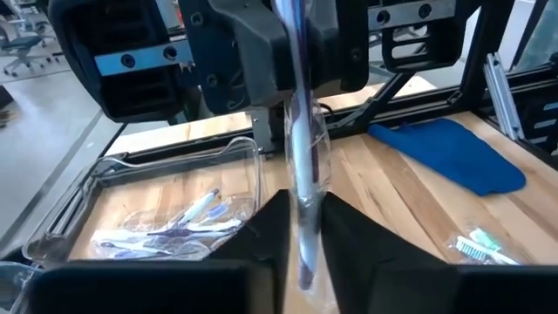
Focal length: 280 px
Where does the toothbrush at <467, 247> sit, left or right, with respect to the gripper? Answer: Right
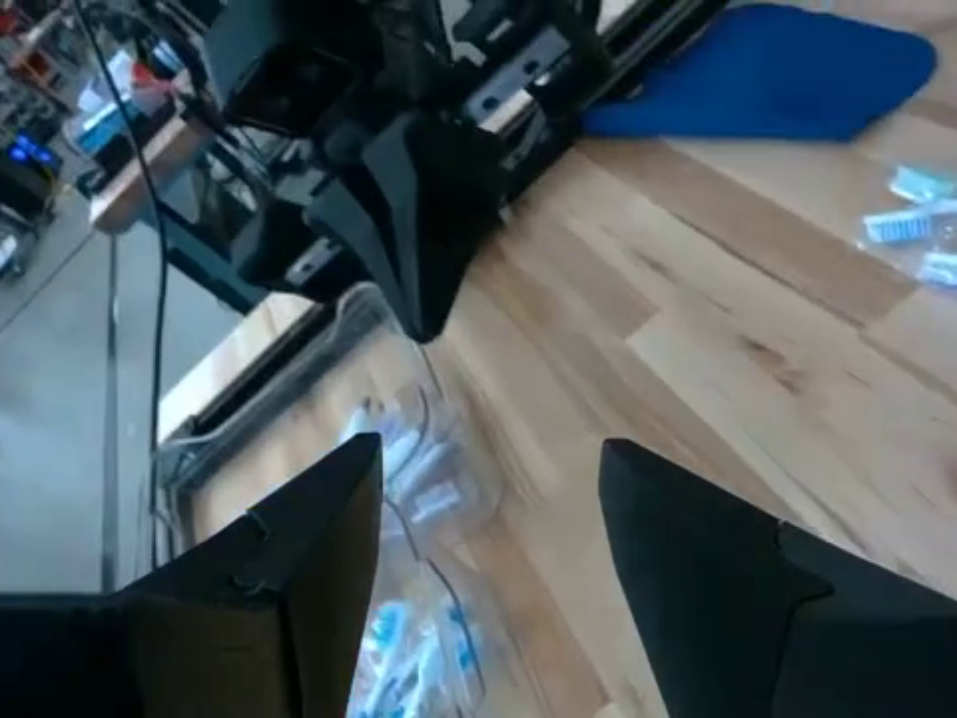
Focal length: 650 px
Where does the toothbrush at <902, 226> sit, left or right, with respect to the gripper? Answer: Right
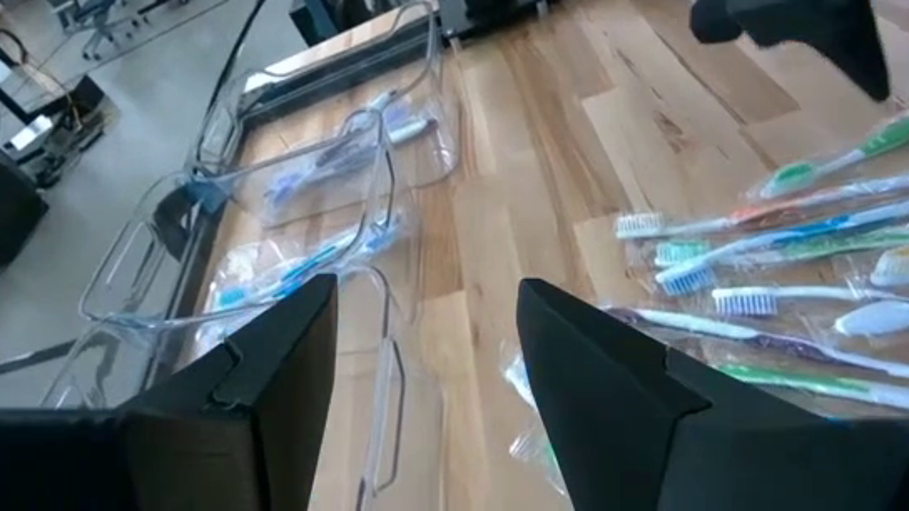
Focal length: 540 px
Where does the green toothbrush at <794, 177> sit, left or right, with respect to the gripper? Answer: Right
